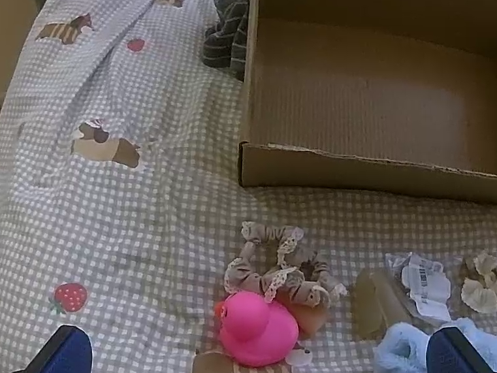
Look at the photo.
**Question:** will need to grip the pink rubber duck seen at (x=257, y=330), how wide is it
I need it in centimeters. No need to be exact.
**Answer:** 5 centimeters wide.

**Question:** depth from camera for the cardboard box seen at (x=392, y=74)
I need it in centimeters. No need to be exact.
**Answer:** About 36 centimeters from the camera.

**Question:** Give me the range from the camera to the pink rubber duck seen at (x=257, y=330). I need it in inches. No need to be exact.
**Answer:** About 9 inches.

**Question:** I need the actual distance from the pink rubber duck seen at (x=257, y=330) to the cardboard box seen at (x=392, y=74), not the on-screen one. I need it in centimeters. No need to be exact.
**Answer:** Best guess: 28 centimeters.

